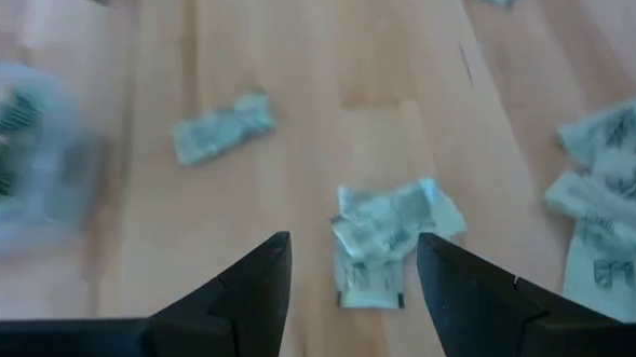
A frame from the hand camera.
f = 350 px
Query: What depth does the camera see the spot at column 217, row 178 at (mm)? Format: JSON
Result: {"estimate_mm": 195}
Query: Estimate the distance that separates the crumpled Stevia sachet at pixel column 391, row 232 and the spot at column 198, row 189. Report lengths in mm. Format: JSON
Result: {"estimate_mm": 107}
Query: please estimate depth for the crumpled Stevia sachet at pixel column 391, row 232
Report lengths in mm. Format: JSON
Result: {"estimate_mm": 163}
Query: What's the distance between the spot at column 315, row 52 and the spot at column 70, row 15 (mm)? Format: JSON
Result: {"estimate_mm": 185}
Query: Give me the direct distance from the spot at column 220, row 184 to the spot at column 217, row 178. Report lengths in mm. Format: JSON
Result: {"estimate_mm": 5}
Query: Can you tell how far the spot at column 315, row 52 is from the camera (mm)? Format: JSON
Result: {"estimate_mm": 220}
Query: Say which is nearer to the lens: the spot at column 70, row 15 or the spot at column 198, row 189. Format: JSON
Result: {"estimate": "spot at column 198, row 189"}
